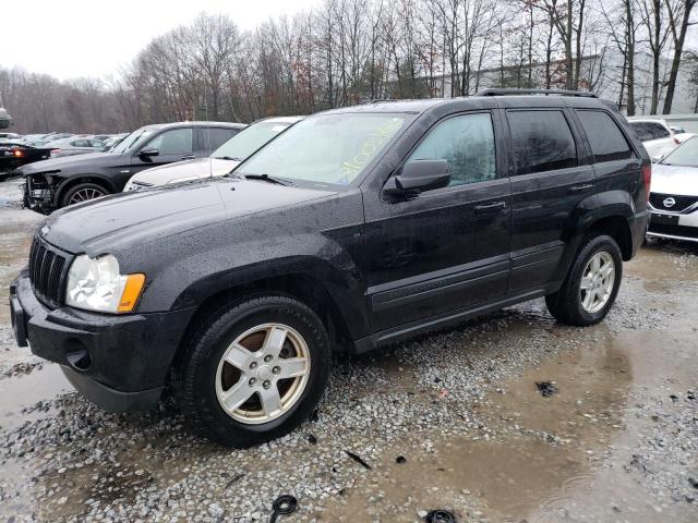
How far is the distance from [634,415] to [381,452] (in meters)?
1.60

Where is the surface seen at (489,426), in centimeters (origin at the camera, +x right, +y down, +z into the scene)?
(82, 96, 305)

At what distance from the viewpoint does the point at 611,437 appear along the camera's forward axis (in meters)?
2.95

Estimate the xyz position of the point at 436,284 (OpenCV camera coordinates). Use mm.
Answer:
(560, 150, 3350)

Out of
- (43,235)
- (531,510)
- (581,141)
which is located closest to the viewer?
(531,510)

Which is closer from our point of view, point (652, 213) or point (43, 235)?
point (43, 235)

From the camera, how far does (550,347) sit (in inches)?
165

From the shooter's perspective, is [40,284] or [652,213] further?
[652,213]

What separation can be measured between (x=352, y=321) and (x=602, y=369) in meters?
2.01

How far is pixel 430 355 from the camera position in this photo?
398 cm

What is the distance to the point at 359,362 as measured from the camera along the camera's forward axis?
387 centimetres

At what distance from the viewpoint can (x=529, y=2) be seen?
3431cm

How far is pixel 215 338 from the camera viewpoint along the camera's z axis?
2.55 metres

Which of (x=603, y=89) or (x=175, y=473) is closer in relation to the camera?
(x=175, y=473)

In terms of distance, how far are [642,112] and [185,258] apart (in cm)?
4413

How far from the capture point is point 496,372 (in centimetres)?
375

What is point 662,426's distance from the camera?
3051 mm

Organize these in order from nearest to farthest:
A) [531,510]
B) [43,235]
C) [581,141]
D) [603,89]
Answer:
1. [531,510]
2. [43,235]
3. [581,141]
4. [603,89]

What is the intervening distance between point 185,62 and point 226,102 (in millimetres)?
23058

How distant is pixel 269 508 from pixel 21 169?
849 cm

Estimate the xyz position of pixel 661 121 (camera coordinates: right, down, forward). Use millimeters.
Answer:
(9392, -4213, 15781)

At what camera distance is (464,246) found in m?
3.46

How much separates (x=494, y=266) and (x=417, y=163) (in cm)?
108
